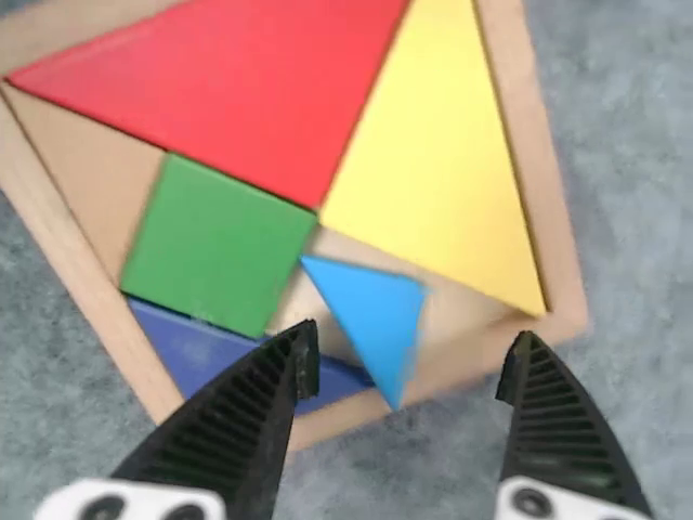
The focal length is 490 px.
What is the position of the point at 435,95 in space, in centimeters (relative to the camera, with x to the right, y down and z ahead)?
(1.9, -4.0, 11.8)

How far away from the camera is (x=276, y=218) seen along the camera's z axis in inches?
4.70

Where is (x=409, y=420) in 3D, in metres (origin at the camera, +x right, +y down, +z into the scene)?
(0.017, 0.051, 0.156)

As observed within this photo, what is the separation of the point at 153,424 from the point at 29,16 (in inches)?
4.22

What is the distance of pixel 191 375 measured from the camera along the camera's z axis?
13.1 cm

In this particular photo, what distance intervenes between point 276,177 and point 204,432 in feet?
0.192

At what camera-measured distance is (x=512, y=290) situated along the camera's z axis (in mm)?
138

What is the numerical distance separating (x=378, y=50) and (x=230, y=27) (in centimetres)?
3.3

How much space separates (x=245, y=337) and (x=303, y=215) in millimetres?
37

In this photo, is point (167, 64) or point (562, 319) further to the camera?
point (562, 319)

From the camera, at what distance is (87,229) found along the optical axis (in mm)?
116

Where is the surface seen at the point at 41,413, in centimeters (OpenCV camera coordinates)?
(-8.8, 4.3, 13.6)

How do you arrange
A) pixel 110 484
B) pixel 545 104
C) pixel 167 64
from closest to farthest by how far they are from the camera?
pixel 110 484 < pixel 167 64 < pixel 545 104

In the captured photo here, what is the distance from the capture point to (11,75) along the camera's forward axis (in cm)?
10.3

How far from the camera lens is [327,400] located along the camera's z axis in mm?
139

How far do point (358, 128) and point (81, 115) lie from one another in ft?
0.203

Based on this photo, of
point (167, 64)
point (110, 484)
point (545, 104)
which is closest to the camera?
point (110, 484)

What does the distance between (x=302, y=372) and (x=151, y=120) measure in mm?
66

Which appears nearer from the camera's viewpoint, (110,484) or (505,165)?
(110,484)

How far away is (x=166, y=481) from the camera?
7.7 cm

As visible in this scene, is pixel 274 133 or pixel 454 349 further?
pixel 454 349

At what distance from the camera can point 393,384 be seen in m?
0.137

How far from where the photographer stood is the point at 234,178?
0.116 m
